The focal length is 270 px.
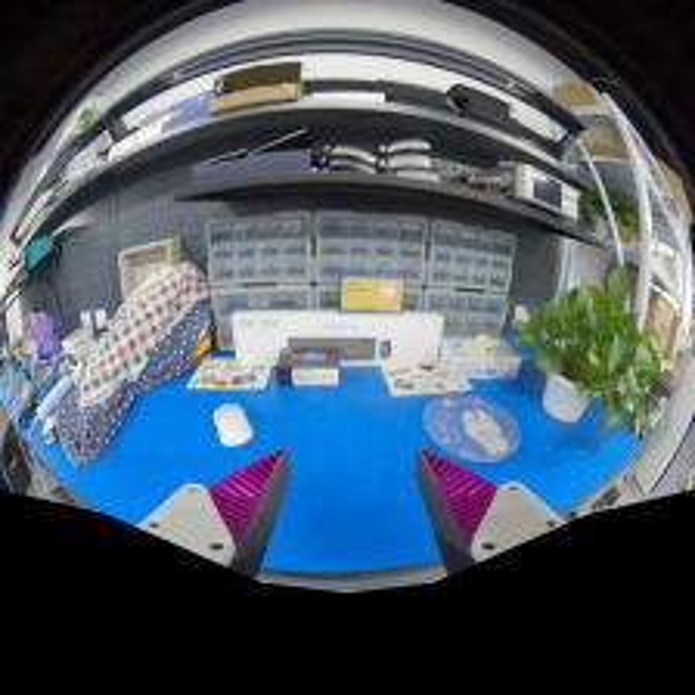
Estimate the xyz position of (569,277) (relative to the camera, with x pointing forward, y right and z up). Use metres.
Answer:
(0.802, 0.910, 0.283)

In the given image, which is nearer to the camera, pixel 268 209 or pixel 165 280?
pixel 165 280

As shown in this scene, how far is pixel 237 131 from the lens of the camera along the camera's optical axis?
55.4cm

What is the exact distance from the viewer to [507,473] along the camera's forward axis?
0.371 meters

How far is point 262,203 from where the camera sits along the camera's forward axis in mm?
712

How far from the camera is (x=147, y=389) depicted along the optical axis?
0.543 metres

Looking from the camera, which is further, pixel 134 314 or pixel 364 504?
pixel 134 314

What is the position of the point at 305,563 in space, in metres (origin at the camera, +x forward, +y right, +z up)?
(0.250, -0.052, -0.267)

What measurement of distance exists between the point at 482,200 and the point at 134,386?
35.59 inches

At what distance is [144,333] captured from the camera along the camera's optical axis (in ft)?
1.716

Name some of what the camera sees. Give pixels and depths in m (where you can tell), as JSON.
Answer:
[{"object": "plaid cloth", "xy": [131, 336], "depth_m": 0.498}, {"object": "white mouse", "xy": [231, 423], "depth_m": 0.442}, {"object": "round light-blue mouse mat", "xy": [473, 426], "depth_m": 0.480}, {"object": "potted green plant", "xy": [591, 342]}]

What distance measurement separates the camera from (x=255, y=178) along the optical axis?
43.3cm

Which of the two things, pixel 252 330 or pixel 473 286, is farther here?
pixel 473 286

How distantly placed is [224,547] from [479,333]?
82.7 cm

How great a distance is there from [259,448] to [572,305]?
0.753m

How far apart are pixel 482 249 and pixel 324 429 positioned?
605mm

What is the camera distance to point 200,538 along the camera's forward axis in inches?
2.42

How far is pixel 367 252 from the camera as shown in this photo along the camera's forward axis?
644 millimetres
